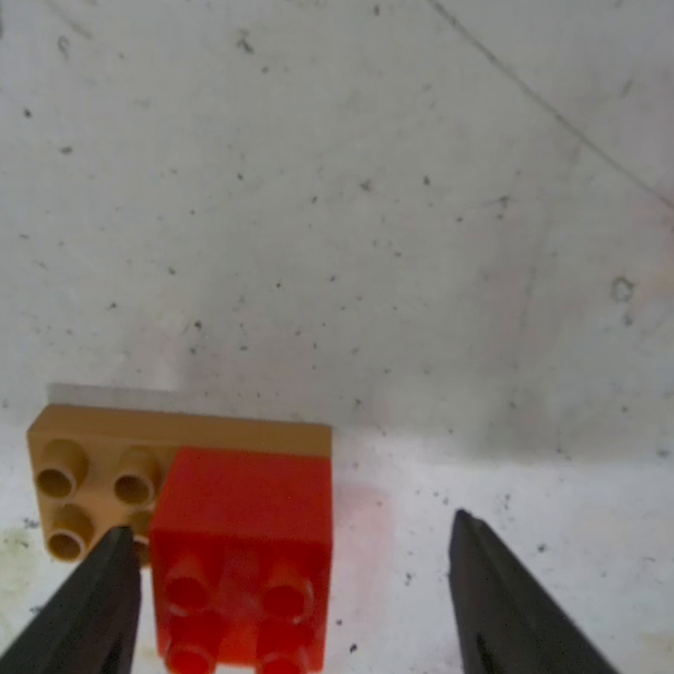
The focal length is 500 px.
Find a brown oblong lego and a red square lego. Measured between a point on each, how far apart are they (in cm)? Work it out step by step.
Brown oblong lego: pixel (101, 454), depth ≈ 10.4 cm
Red square lego: pixel (240, 534), depth ≈ 8.4 cm
Offset in the image plane ≈ 3.1 cm
Depth offset = 10.4 - 8.4 = 2.0 cm
Straight-line distance = √(offset in the image plane² + depth offset²) = √(3.1² + 2.0²) = 3.7 cm
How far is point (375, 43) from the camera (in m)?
0.084
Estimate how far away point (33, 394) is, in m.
0.112
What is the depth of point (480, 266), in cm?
9.6
